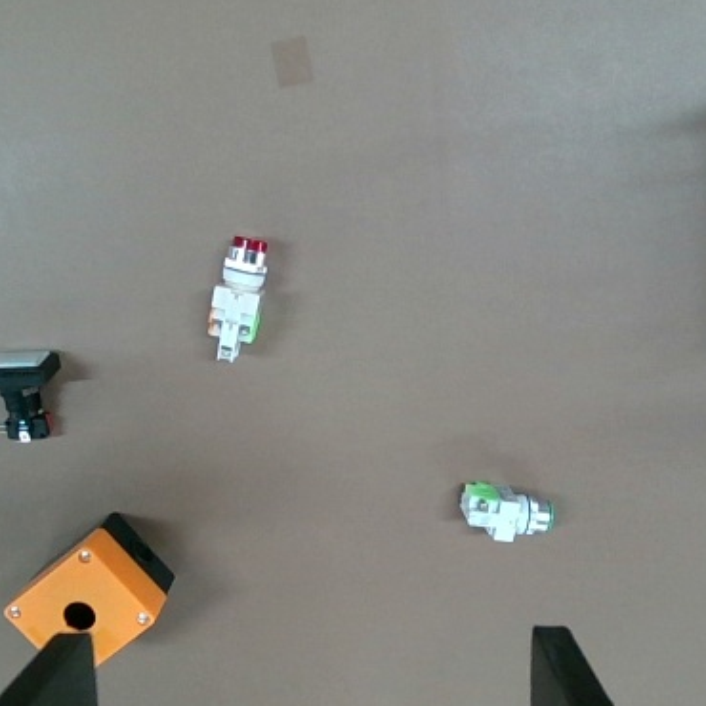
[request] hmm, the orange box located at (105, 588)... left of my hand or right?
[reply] Left.
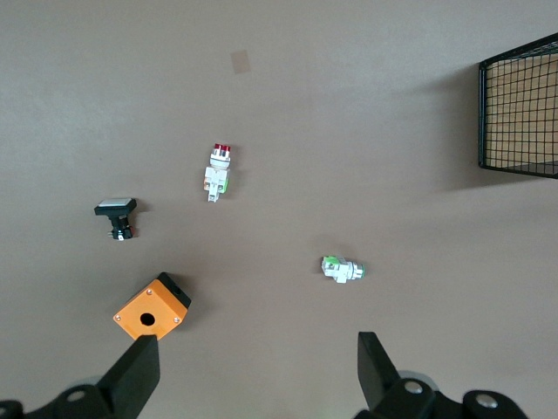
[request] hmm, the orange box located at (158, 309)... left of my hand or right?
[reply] Left.
